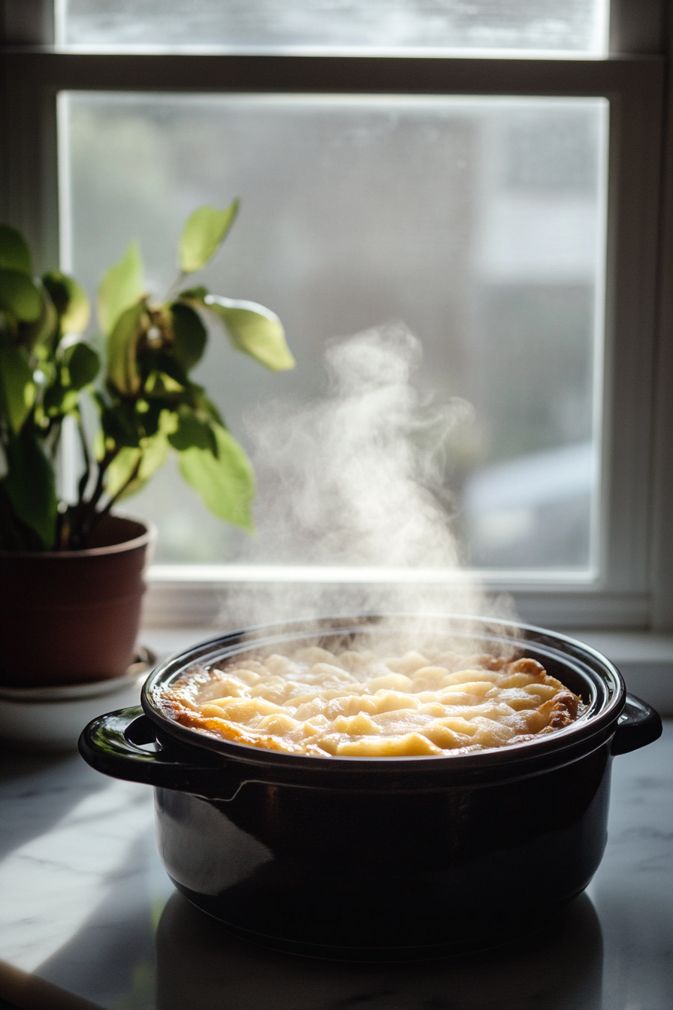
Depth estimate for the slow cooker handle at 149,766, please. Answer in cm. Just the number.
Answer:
76.8
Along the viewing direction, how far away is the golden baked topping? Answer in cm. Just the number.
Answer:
86.5
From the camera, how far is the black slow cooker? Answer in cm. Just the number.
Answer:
73.6
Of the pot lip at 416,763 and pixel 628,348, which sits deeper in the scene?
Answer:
pixel 628,348
